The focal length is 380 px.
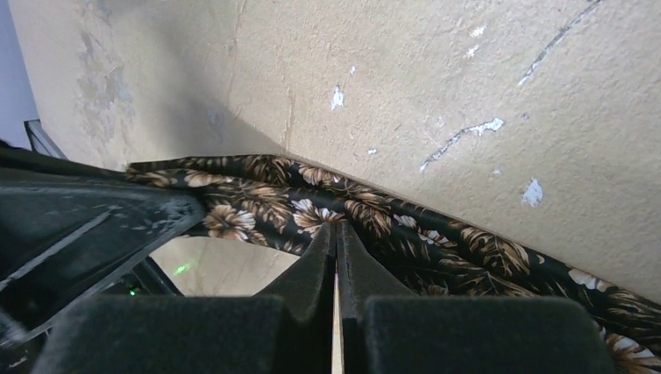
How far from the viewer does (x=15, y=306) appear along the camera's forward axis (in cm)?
14.6

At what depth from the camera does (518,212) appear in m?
0.105

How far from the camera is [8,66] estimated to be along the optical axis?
41.4 cm

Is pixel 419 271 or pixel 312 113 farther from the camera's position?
pixel 312 113

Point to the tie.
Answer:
(453, 246)

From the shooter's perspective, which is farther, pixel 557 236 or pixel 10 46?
pixel 10 46

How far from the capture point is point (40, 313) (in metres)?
0.153

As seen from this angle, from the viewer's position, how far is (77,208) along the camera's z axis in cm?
15.0

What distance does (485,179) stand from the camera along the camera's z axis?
109mm

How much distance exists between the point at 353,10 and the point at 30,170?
14.0cm

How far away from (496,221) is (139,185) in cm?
13.8

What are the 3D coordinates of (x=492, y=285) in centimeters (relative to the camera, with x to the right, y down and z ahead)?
(4.7, 2.9, 10.9)

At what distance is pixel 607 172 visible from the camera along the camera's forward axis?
0.288ft

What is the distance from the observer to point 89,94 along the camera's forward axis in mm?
304

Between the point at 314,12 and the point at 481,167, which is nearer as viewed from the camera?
the point at 481,167

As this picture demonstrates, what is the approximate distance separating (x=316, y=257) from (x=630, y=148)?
0.080 m

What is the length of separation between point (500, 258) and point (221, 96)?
14.1cm

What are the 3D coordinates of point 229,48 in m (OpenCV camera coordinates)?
(-0.044, -0.061, 0.168)

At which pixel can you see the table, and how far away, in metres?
[401,62], 0.115 metres
